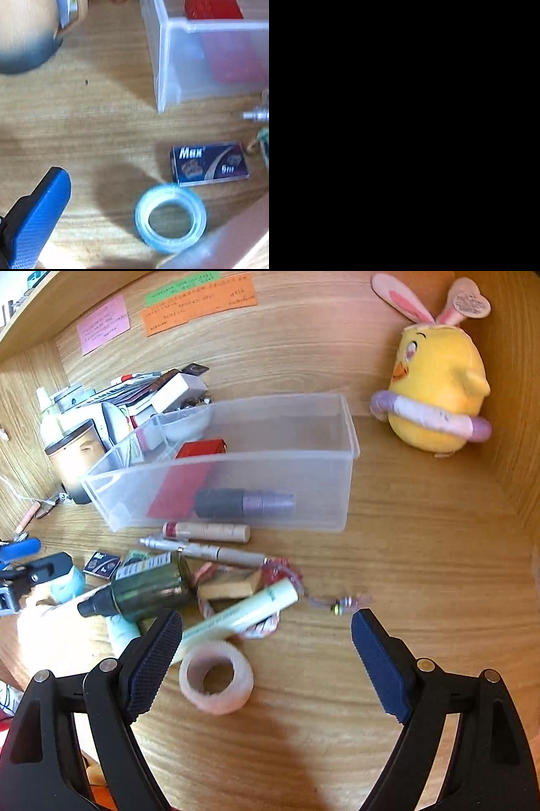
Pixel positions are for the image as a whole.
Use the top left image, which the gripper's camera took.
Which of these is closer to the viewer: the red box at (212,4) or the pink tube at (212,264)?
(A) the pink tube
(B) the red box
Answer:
A
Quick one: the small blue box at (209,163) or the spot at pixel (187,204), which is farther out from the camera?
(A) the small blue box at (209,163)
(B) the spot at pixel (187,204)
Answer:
A
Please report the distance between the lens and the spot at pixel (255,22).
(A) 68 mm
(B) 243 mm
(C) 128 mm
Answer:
C
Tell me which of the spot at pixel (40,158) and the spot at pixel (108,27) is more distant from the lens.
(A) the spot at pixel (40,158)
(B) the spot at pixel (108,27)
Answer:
B
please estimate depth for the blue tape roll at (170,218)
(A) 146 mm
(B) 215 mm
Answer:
A
